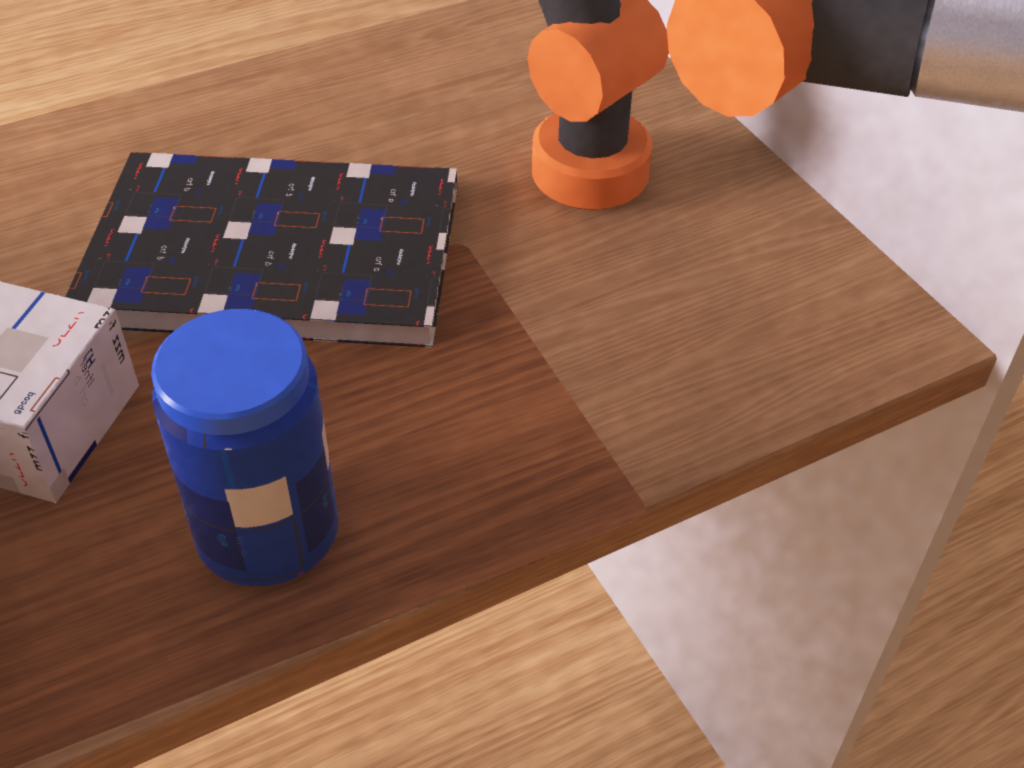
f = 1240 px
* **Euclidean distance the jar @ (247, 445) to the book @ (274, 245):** 28.0 cm
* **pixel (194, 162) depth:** 89.5 cm
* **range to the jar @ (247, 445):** 58.5 cm
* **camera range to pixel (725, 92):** 58.2 cm
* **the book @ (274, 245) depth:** 83.5 cm
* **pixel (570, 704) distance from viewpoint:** 150.3 cm
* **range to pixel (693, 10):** 56.9 cm
